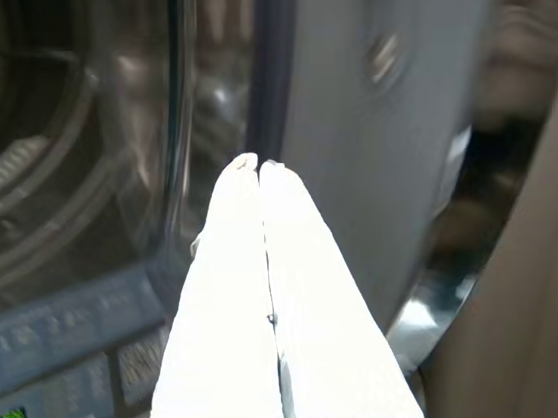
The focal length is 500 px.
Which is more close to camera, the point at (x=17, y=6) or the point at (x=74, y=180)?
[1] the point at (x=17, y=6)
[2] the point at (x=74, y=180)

1

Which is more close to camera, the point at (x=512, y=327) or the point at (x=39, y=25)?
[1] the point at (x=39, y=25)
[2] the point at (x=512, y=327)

1

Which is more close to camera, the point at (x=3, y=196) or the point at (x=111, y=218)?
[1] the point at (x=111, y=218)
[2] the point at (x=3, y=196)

2

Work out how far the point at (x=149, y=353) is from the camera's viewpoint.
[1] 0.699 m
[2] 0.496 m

1

